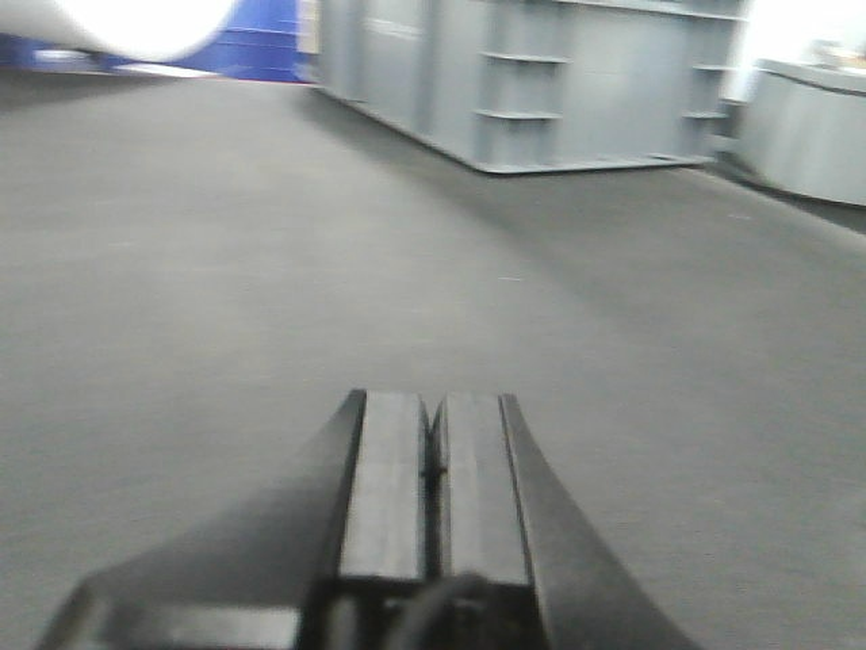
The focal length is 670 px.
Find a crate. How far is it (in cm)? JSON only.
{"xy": [518, 87], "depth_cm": 77.7}
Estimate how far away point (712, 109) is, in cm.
93.5
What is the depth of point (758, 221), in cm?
75.5
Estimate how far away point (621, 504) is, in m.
0.31
